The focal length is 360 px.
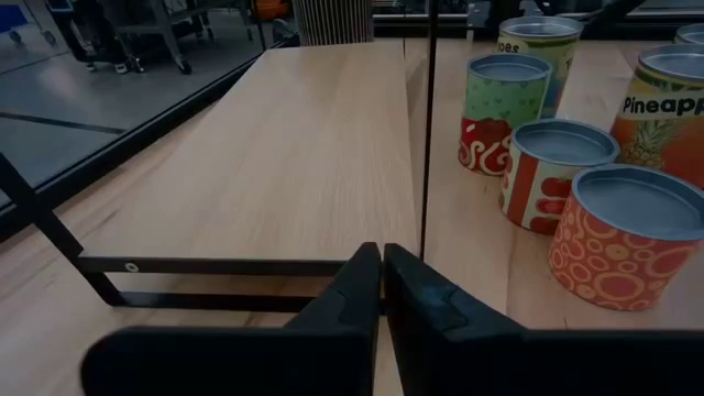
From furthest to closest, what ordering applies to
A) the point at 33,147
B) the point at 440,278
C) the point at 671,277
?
1. the point at 33,147
2. the point at 671,277
3. the point at 440,278

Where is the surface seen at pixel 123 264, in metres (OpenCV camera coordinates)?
(-0.134, 0.037, 0.205)

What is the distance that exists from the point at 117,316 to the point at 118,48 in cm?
416.4

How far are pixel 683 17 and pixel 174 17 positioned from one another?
12.876ft

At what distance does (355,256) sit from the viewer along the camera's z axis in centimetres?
9.5

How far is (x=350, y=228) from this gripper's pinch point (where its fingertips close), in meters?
0.10

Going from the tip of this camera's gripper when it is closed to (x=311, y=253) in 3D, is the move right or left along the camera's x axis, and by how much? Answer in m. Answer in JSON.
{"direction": "left", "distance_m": 0.033}

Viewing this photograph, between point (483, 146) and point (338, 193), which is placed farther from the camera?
point (483, 146)

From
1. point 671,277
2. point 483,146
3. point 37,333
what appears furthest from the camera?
point 483,146

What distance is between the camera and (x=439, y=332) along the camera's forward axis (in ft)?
0.20

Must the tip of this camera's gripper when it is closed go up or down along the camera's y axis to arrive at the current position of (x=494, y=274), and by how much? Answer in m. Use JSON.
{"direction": "down", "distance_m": 0.028}

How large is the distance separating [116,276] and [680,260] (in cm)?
34.1

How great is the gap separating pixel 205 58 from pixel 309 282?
400.3cm

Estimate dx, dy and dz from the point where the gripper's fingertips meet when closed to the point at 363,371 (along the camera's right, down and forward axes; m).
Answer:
(-0.009, -0.001, -0.073)

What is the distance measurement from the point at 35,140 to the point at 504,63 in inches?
127.46

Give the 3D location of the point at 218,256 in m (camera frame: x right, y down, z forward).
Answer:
(-0.076, 0.031, 0.198)

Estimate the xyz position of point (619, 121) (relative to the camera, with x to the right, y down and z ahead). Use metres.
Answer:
(0.190, -0.057, 0.253)

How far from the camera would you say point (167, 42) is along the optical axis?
3.32 meters

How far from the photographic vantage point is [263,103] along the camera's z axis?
363mm

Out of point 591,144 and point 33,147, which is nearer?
point 591,144

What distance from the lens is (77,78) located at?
137.42 inches

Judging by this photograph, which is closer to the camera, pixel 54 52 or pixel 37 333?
pixel 37 333

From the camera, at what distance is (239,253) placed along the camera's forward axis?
0.20 metres

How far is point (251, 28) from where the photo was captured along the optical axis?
4.42m

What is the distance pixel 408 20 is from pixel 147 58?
12.462ft

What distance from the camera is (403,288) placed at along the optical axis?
8.3 cm

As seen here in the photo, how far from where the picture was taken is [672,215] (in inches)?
7.30
